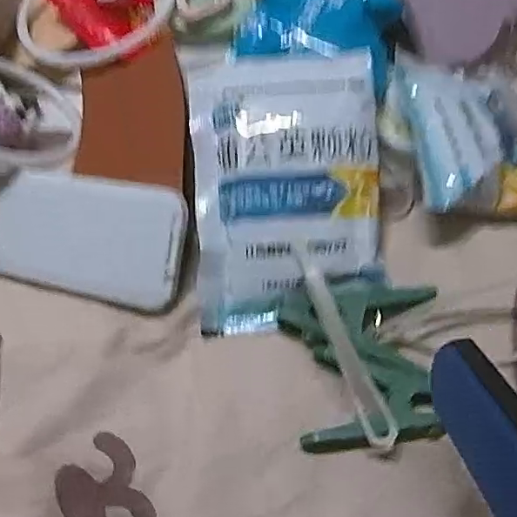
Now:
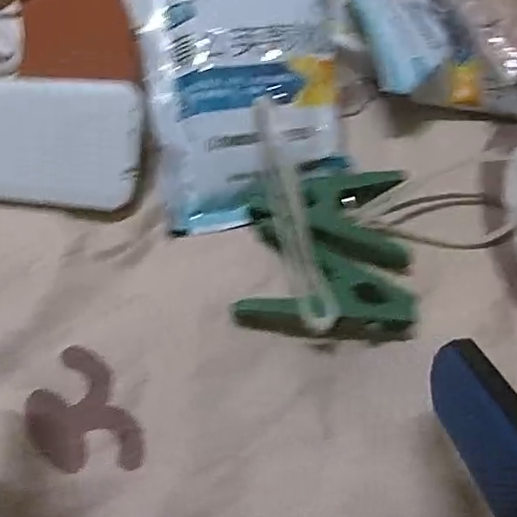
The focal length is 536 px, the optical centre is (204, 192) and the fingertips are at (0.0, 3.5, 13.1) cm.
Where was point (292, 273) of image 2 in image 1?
[314, 382]
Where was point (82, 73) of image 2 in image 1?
[131, 174]
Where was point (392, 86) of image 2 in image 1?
[434, 198]
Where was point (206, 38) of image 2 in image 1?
[254, 140]
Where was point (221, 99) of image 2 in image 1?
[263, 205]
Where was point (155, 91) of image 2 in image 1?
[200, 196]
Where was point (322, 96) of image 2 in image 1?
[361, 207]
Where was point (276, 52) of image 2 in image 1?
[320, 158]
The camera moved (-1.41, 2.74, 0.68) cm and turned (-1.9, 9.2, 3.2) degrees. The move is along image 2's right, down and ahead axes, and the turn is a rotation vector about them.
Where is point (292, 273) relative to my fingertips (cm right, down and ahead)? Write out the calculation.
Match in image 1: (314, 382)
Lens distortion: too large to triangulate
Depth ≈ 14.8 cm
Right of the camera = (x - centre x) · depth / focal length = (292 - 204) · 14.8 / 536 = 2.4 cm
Down from the camera = (y - centre y) · depth / focal length = (273 - 192) · 14.8 / 536 = 2.2 cm
Offset = (right, down, depth) - fingertips = (2.4, 2.2, 14.8) - (0.0, 3.5, 13.1) = (2.4, -1.3, 1.7) cm
Between the fingers? no
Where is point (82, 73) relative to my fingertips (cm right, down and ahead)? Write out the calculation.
Match in image 1: (131, 174)
Lens distortion: small
Without the rotation = (131, 174) rotated by (1.9, -9.2, -3.2) degrees = (39, 162)
Shift in y = 162 - 73 = 89 px
Pixels from centre = 162 - 192 = -30 px
Depth = (focal length · move down - pixels from centre · move ahead) / shift = (536 · 2.74 - (-30) · 0.68) / 89 = (1468.64 - (-20.4)) / 89 = 1489.04 / 89 = 16.7 cm
Right of the camera ≈ -4.0 cm
Down from the camera ≈ -3.9 cm
Offset = (right, down, depth) - fingertips = (-4.0, -3.9, 16.7) - (0.0, 3.5, 13.1) = (-4.0, -7.4, 3.6) cm
Between the fingers? no
